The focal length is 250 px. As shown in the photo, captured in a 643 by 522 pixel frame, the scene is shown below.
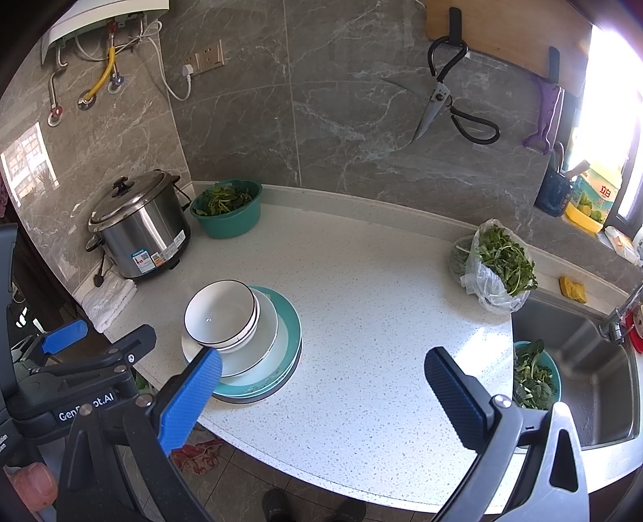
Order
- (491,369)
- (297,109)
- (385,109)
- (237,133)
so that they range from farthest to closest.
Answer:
1. (237,133)
2. (297,109)
3. (385,109)
4. (491,369)

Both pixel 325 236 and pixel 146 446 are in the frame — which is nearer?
pixel 146 446

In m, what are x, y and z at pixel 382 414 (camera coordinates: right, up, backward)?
(0.087, -0.197, -0.309)

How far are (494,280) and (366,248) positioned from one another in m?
0.287

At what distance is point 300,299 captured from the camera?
1.498ft

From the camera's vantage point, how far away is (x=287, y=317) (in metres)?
0.379

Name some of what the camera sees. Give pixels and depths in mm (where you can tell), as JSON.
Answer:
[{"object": "sink", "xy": [583, 361]}, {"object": "teal plate", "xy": [291, 325], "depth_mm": 367}, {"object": "bowls", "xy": [219, 315], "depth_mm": 343}]

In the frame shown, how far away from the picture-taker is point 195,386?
0.248 feet

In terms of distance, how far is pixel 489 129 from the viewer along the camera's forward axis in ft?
1.070

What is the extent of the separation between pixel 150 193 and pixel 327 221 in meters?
0.435

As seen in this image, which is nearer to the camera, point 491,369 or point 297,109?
point 491,369

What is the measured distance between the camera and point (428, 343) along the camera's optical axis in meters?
0.382

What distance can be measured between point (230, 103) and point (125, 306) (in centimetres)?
58.4

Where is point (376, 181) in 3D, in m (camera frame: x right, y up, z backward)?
(0.127, 0.226, -0.534)

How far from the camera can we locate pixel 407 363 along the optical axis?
1.187 feet

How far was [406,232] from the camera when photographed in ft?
1.893

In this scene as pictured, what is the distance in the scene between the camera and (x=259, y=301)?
35.8 cm

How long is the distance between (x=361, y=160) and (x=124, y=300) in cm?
65.9
